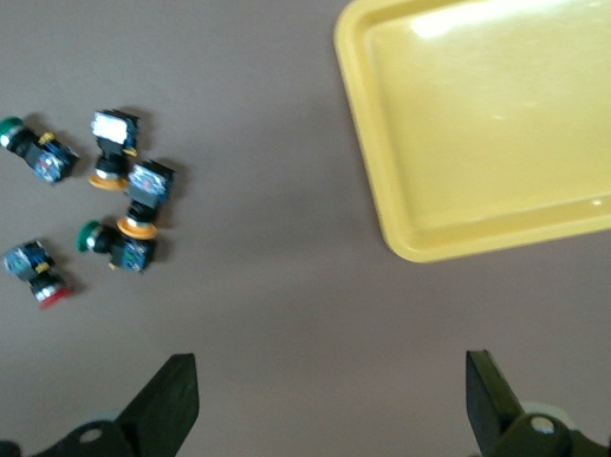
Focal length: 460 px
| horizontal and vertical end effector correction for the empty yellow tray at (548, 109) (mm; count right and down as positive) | [194, -108] |
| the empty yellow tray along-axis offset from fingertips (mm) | 290 |
